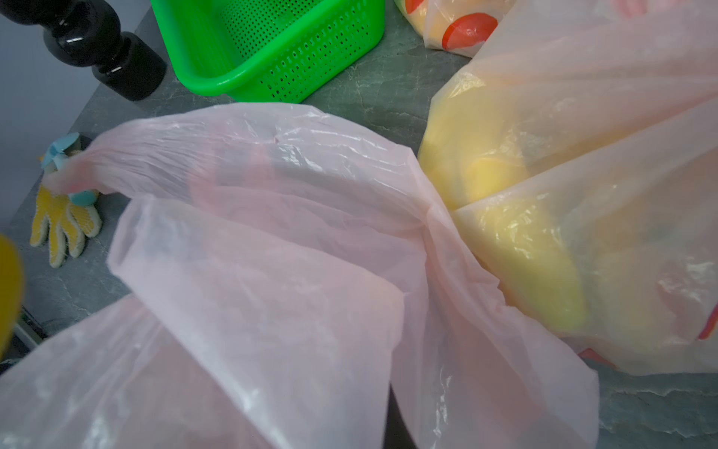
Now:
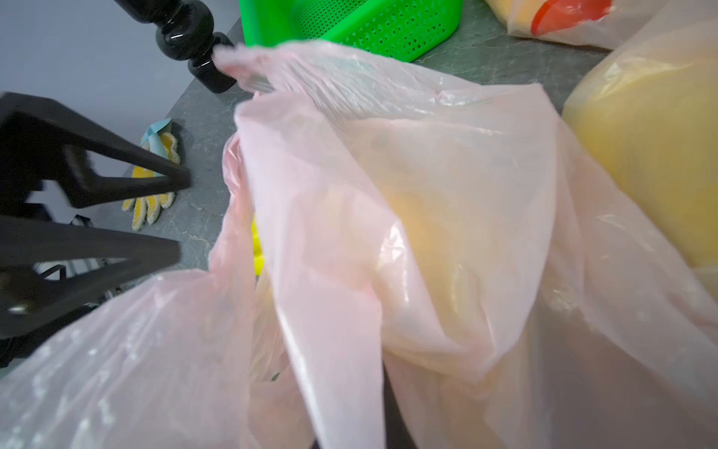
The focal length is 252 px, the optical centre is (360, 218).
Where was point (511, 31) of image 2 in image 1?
[427, 45]
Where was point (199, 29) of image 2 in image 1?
[102, 32]
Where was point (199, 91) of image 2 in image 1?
[110, 98]
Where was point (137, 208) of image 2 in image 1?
[52, 241]
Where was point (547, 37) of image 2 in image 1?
[455, 52]
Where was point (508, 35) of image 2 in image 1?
[425, 47]
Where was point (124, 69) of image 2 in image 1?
[0, 76]
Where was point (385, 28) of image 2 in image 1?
[317, 42]
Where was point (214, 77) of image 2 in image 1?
[126, 84]
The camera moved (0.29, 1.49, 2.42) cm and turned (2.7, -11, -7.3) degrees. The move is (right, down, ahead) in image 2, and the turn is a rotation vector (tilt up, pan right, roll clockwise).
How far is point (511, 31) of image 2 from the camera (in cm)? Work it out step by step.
In image 1: (427, 45)
Lens distortion: small, but non-square pixels can throw off triangulation
Estimated depth ≈ 24.6 cm
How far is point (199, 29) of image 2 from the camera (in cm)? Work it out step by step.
In image 1: (102, 32)
Lens distortion: small, but non-square pixels can throw off triangulation
Estimated depth ≈ 40.4 cm
